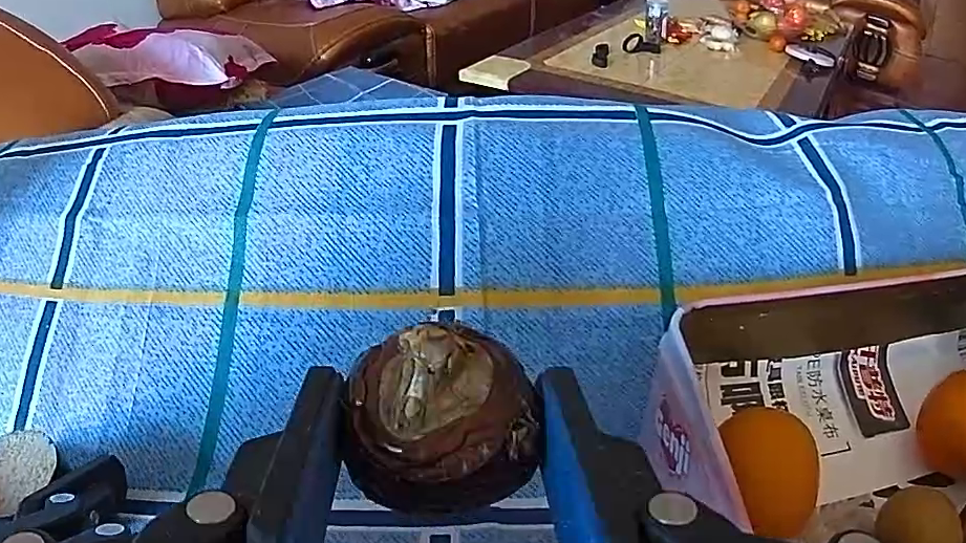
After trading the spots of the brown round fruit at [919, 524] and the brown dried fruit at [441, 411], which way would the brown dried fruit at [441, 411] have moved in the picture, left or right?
right
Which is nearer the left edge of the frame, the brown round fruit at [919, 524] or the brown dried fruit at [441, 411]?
the brown dried fruit
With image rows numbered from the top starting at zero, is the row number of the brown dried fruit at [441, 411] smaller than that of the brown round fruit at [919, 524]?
yes
